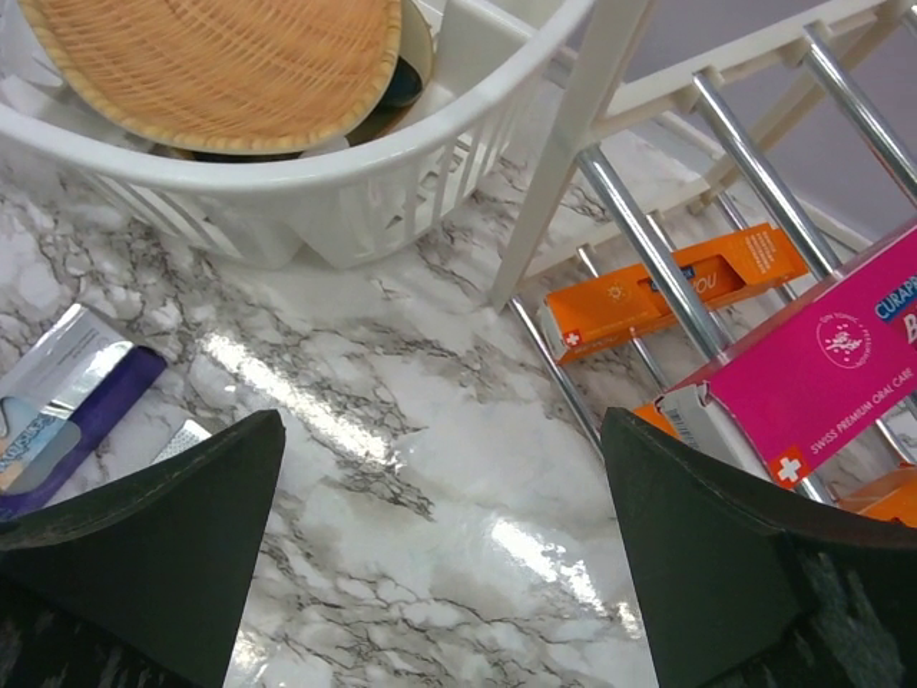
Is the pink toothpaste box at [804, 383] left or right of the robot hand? right
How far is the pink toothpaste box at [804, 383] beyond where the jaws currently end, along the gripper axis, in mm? around 8 mm
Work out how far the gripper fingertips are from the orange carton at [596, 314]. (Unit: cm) around 20.1 cm
